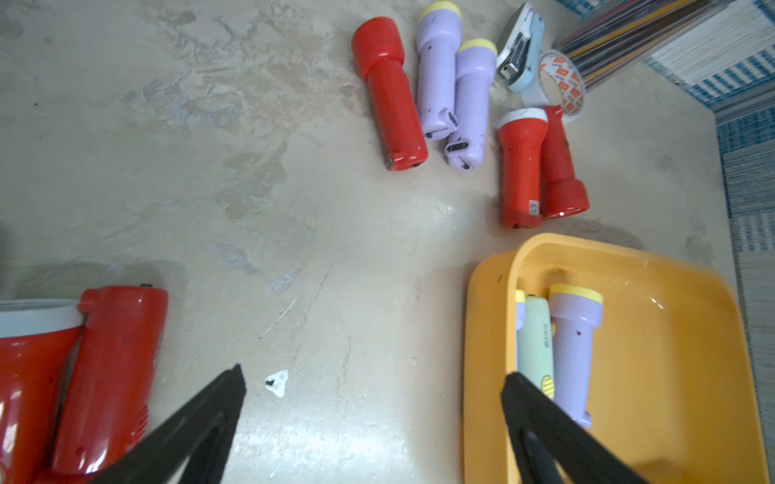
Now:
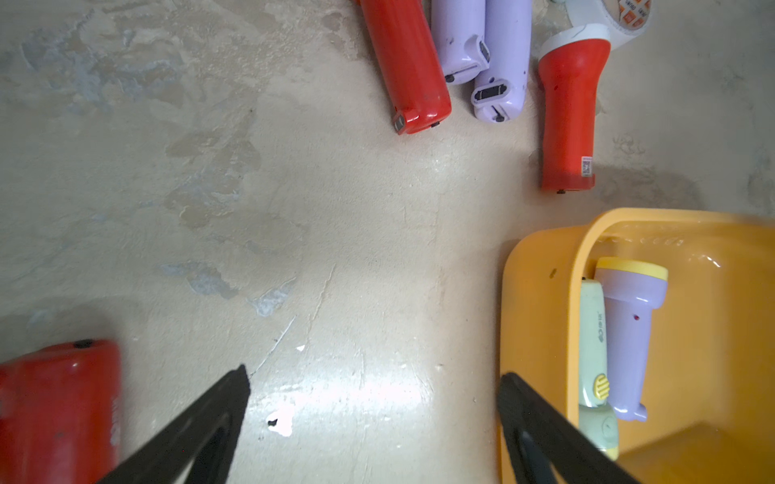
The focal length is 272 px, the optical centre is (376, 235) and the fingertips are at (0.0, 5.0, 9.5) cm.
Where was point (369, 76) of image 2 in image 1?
[370, 128]
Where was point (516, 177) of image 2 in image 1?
[481, 213]
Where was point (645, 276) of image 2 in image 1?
[584, 298]
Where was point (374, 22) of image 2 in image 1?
[376, 93]
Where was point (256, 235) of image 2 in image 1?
[276, 230]
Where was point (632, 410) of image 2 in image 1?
[578, 416]
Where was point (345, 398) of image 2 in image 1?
[331, 373]
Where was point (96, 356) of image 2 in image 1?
[154, 297]
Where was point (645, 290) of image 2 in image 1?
[585, 310]
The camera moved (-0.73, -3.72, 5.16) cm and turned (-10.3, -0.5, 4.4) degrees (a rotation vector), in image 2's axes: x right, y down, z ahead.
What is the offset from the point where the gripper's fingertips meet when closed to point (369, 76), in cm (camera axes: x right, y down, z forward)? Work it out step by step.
Match in image 1: (370, 128)
Lens distortion: small
Without the rotation = (370, 128) rotated by (10.3, 0.5, -4.4) degrees = (361, 67)
Parallax in y = 67 − 76 = -9 px, too small to triangulate
Depth ≈ 19.2 cm
Right of the camera ≈ -0.5 cm
Down from the camera ≈ -10.5 cm
Offset = (right, down, depth) − fingertips = (-0.5, -10.5, 19.2) − (0.0, 5.0, 9.5) = (-0.5, -15.5, 9.7) cm
Would closing now pinch that exact spot? no
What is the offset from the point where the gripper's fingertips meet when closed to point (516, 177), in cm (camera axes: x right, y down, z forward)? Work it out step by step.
Match in image 1: (481, 213)
Lens distortion: small
Without the rotation = (481, 213) rotated by (10.3, 0.5, -4.4) degrees = (483, 154)
Parallax in x = 483 − 516 = -33 px
Pixels from centre = 483 − 376 = 107 px
Depth = (focal length × move right − pixels from centre × move ahead) ÷ parallax = (272 × (-0.73) − 107 × 5.16) ÷ (-33) = (-198.56 − 552.12) ÷ (-33) = -750.68 ÷ (-33) = 22.7 cm
Right of the camera ≈ 11.7 cm
Down from the camera ≈ -4.6 cm
Offset = (right, down, depth) − fingertips = (11.7, -4.6, 22.7) − (0.0, 5.0, 9.5) = (11.7, -9.6, 13.2) cm
Would closing now pinch that exact spot? no
